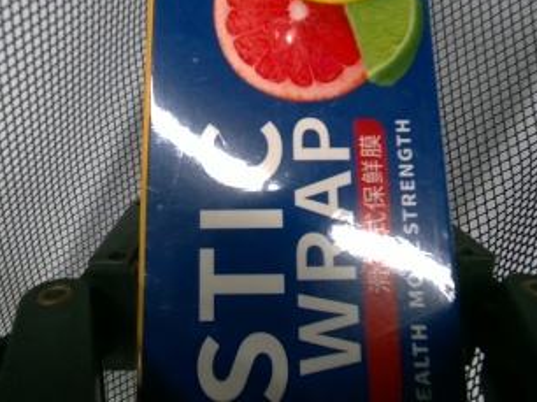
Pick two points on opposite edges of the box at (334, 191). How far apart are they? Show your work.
Actual size ~ 5.6 cm
Edge pixels: (141, 191), (446, 191)
Size in pixels = 446 - 141 = 305 px
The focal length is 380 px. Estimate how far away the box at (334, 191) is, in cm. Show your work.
Depth = focal length * actual size / size in pixels = 380 * 5.6 / 305 = 7.0 cm
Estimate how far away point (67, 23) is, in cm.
19.8
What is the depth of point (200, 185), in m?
0.07
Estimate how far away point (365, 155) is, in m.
0.07
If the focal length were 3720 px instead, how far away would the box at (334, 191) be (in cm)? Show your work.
Depth = focal length * actual size / size in pixels = 3720 * 5.6 / 305 = 68.3 cm
